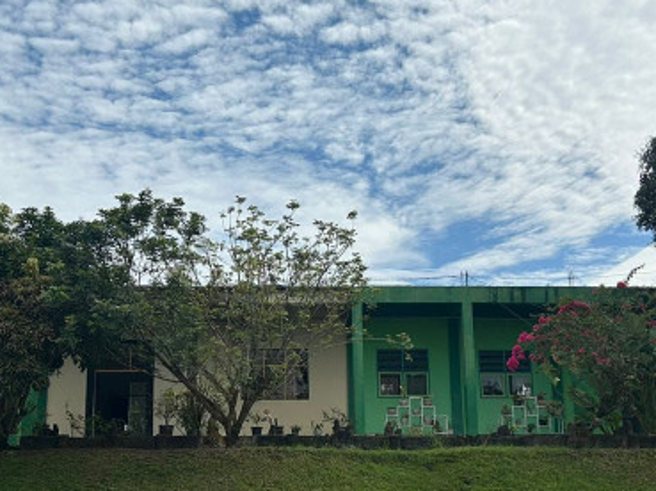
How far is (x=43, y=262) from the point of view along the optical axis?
19.8 m

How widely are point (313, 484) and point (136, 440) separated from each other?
13.2ft

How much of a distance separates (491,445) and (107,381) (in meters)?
9.96

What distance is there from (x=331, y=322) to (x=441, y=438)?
3400 millimetres

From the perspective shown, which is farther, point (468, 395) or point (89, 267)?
point (468, 395)

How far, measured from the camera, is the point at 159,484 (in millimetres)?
18619

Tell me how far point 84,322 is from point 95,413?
577cm

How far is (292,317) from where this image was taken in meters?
20.5

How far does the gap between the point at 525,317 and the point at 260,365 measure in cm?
873

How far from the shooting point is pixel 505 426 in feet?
80.4

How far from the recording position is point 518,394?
83.6 feet

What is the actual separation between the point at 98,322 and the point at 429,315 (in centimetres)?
1000

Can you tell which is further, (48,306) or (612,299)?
(612,299)

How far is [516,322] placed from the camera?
85.7 ft

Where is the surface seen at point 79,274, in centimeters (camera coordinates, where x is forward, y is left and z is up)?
(1947, 494, -59)

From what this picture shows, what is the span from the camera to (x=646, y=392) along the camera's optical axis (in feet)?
72.2

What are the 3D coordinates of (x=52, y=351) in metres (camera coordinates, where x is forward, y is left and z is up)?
(19.02, 5.37, -2.06)

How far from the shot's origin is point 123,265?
19828 millimetres

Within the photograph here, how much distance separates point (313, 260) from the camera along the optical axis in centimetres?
2004

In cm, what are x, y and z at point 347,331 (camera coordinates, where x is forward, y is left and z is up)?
(2374, -45, -207)
